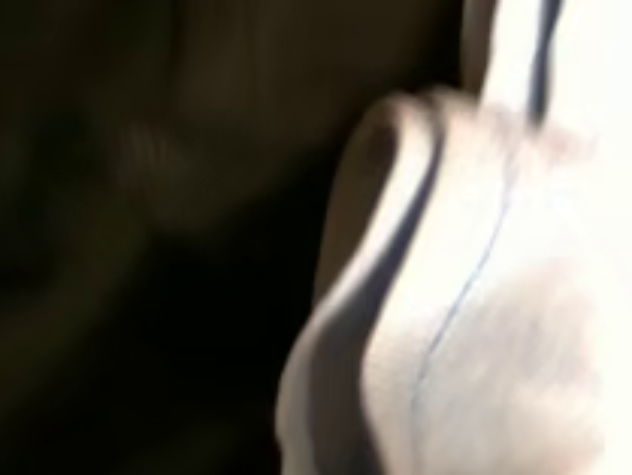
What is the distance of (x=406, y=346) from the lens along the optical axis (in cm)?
9.9

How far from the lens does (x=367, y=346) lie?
0.097 m

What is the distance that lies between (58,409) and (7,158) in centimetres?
3.0

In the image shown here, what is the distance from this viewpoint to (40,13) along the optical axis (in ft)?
0.366

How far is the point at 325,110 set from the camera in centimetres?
12.5

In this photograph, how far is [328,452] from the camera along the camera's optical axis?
100 millimetres

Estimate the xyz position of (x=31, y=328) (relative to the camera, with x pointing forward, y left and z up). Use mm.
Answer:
(116, 33, -11)

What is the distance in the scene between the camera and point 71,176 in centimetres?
11.5

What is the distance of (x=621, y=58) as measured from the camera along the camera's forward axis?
5.67 inches

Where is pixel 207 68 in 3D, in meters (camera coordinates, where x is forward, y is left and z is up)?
(0.119, 0.013, 0.020)

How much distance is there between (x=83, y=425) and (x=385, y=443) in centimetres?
4.1

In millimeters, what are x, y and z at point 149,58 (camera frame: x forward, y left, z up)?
(116, 19, 21)

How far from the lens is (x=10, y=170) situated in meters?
0.113

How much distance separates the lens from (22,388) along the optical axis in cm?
11.7
